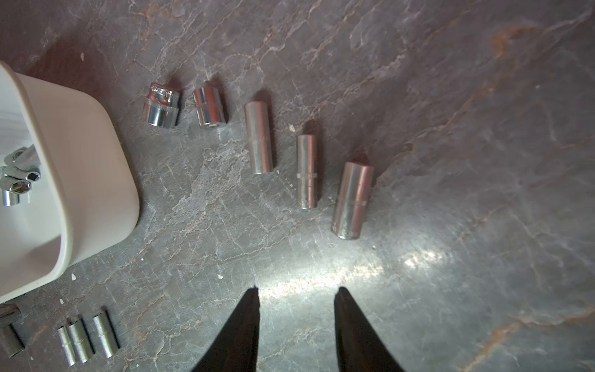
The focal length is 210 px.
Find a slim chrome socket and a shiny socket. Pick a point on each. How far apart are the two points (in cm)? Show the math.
Slim chrome socket: pixel (306, 140), depth ≈ 14.0 cm
Shiny socket: pixel (255, 109), depth ≈ 14.7 cm
Offset in the image plane ≈ 4.2 cm
Depth offset = 14.7 − 14.0 = 0.7 cm
Distance = √(offset in the image plane² + depth offset²) = √(4.2² + 0.7²) = 4.3 cm
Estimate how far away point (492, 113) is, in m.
0.120
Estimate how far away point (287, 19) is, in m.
0.147
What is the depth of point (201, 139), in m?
0.180
